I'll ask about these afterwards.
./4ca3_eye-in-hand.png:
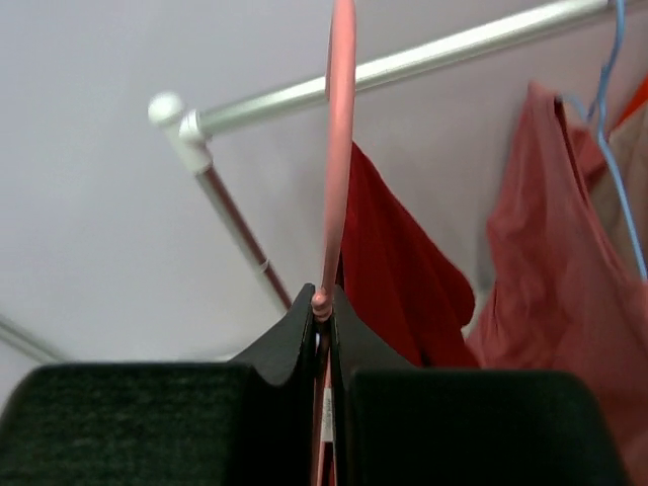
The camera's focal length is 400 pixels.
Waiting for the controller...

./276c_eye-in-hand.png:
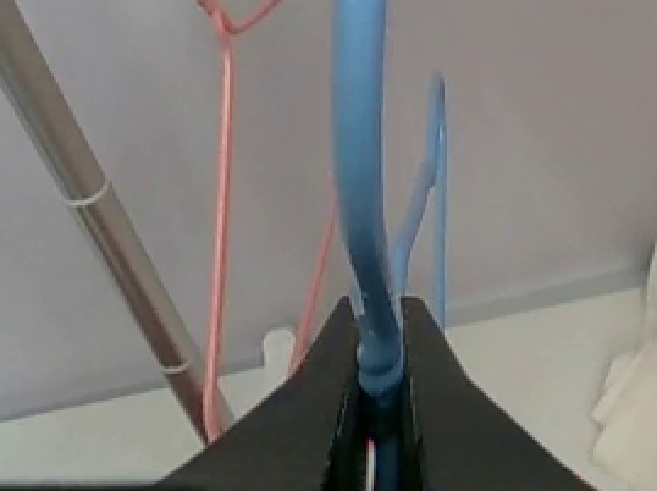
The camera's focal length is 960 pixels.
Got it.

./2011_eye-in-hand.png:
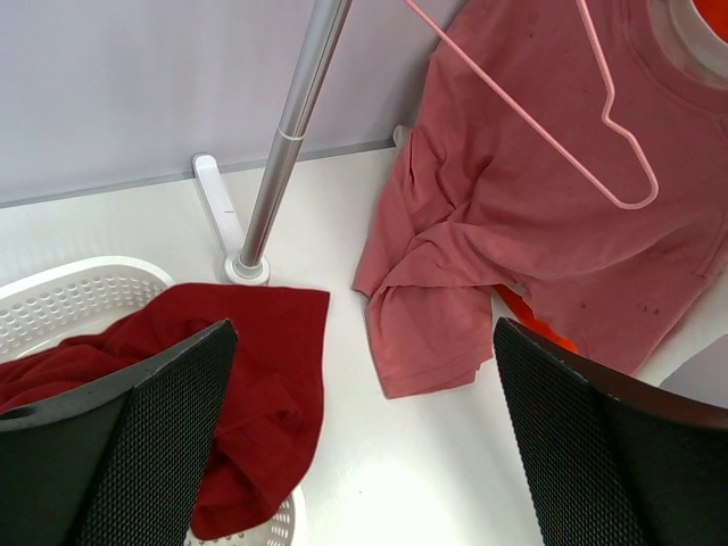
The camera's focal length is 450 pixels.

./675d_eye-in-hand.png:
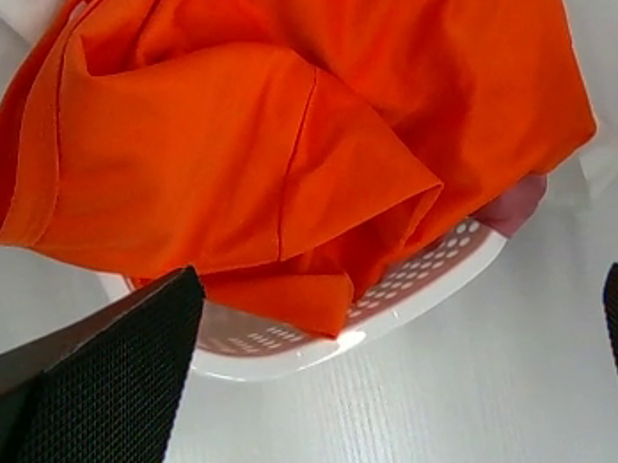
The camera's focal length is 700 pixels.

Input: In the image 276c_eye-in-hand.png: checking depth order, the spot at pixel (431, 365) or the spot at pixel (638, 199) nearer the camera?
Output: the spot at pixel (431, 365)
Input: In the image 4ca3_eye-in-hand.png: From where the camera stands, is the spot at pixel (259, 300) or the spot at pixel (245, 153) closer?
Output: the spot at pixel (245, 153)
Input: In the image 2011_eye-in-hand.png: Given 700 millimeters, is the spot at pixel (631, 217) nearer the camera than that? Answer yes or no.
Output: yes
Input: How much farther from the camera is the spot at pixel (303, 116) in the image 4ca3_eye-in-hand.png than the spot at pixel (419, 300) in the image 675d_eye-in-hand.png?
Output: 153 millimeters
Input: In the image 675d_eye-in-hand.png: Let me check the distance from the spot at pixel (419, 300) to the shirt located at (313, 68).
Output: approx. 133 millimeters
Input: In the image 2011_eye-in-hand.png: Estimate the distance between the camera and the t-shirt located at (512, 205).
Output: approx. 600 millimeters
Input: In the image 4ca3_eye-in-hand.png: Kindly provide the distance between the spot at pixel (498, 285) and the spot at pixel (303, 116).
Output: approx. 412 millimeters
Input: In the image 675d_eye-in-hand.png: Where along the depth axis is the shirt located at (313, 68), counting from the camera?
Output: approx. 344 millimeters
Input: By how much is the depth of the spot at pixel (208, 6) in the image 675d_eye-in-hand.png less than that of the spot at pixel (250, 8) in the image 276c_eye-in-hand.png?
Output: 279 millimeters
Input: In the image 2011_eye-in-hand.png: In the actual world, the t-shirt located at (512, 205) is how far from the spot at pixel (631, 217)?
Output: approx. 171 millimeters
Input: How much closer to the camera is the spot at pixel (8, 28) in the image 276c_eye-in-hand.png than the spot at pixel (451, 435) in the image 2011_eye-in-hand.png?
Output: 193 millimeters
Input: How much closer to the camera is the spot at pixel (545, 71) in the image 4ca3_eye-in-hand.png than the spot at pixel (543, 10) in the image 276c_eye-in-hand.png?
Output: 104 millimeters
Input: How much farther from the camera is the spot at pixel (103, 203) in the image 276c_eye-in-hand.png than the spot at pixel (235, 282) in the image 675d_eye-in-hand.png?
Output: 64 millimeters
